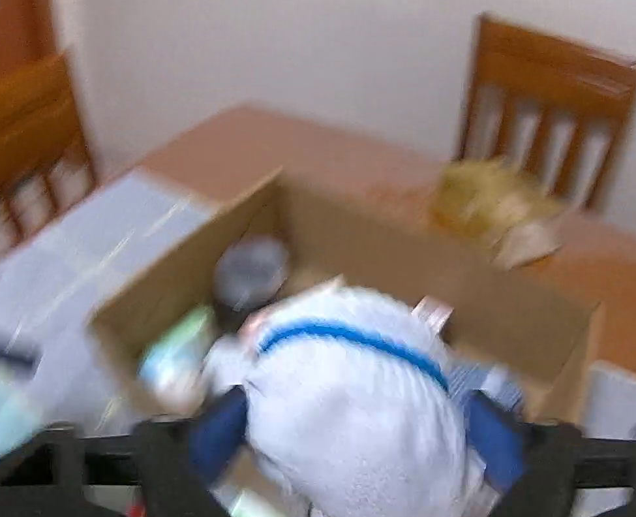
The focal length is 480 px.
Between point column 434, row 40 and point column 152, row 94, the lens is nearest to point column 434, row 40.
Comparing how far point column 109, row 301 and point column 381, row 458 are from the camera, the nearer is point column 381, row 458.
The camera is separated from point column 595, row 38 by 32.7 inches.
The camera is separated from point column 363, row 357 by 4.7 inches.
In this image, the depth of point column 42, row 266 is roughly 16.5 inches.
